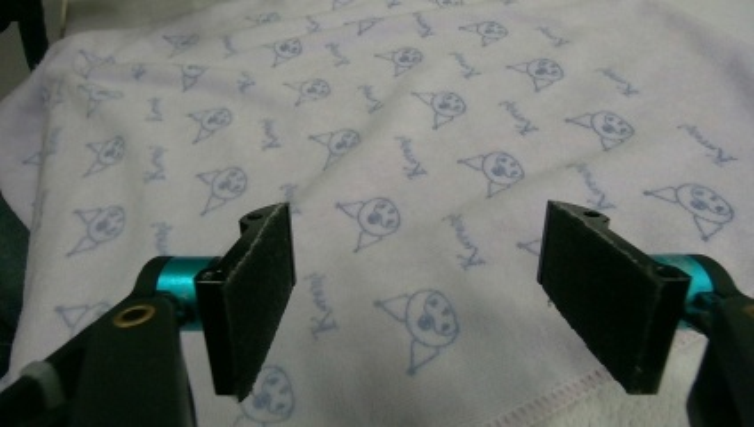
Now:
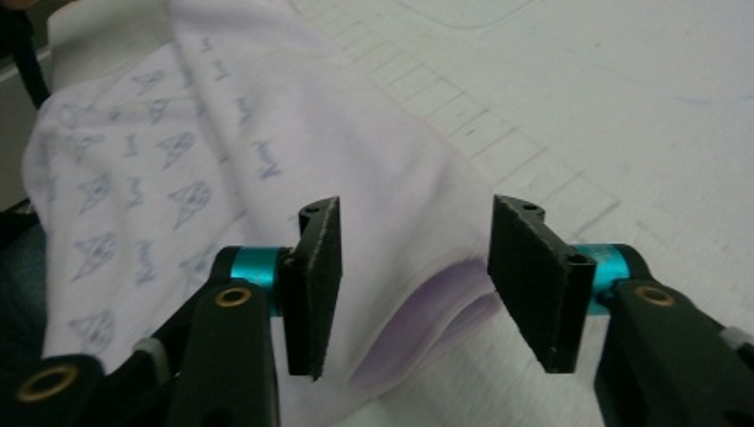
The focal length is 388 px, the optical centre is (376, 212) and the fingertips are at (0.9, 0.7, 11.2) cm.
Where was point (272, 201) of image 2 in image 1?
[325, 196]
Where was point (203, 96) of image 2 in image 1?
[247, 72]
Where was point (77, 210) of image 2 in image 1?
[81, 172]
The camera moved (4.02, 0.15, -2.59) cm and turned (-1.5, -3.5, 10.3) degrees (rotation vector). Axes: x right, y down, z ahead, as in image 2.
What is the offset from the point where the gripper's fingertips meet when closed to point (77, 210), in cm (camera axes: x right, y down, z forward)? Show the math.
In image 1: (81, 172)
Lens distortion: small
Without the rotation = (81, 172) rotated by (1.5, 3.5, -10.3) degrees = (113, 213)
Disparity in x = 113 - 77 = 36 px
Pixels from centre = 113 - 376 = -263 px
Depth = (focal length * move right - pixels from centre * move ahead) / disparity = (388 * 4.02 - (-263) * (-2.59)) / 36 = (1559.76 - 681.17) / 36 = 878.59 / 36 = 24.4 cm
Right of the camera ≈ -19.0 cm
Down from the camera ≈ -0.1 cm
From the fingertips = (right, down, depth) - fingertips = (-19.0, -0.1, 24.4) - (0.9, 0.7, 11.2) = (-19.9, -0.8, 13.2) cm
Between the fingers? no
